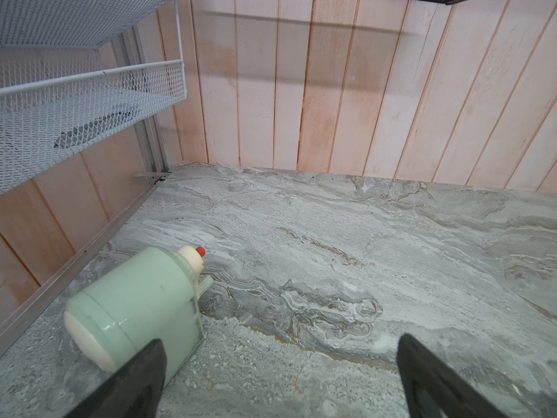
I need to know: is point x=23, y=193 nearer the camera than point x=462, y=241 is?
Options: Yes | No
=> Yes
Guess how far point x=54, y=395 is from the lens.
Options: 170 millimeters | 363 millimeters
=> 170 millimeters
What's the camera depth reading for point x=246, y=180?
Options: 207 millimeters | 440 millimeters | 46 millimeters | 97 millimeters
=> 440 millimeters
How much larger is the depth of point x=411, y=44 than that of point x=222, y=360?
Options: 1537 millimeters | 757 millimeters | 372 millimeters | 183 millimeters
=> 183 millimeters
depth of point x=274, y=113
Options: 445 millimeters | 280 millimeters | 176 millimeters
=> 445 millimeters
